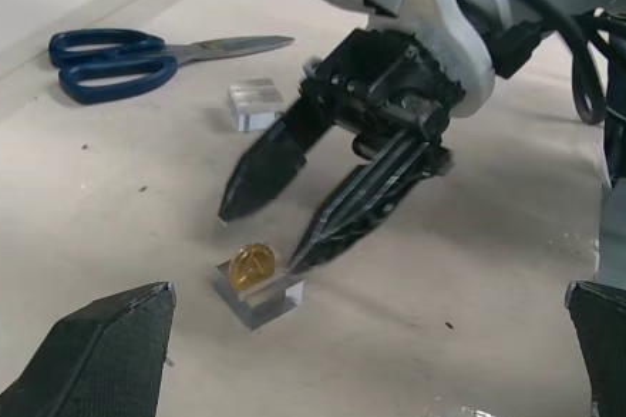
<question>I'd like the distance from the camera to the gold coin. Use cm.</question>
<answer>25 cm</answer>
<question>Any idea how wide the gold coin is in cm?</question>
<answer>2 cm</answer>
